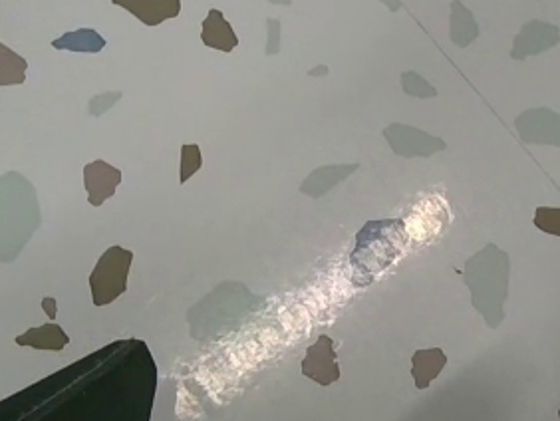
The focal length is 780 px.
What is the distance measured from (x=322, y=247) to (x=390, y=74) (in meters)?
0.051

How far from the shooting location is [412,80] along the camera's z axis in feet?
0.659

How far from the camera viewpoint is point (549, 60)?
0.204 meters

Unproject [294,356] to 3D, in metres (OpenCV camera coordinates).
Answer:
(0.004, 0.033, 0.176)

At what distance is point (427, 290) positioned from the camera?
181 mm

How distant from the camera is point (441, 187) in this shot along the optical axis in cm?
19.1

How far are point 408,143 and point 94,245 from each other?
0.257 ft

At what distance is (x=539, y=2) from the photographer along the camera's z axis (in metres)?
0.210

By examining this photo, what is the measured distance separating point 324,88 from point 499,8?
56 millimetres

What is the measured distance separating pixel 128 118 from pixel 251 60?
3.3 cm

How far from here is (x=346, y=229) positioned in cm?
18.6

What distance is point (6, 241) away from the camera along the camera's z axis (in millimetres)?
184

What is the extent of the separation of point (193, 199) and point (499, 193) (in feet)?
0.246

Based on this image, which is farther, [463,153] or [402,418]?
[463,153]

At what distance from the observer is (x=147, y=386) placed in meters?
0.152

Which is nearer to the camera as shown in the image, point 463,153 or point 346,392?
point 346,392

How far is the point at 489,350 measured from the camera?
176 millimetres

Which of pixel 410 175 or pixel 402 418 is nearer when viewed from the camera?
pixel 402 418

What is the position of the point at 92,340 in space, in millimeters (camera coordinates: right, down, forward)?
(-40, 28, 177)

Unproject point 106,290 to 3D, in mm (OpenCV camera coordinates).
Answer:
(-38, 18, 181)

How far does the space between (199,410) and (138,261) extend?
0.120 ft
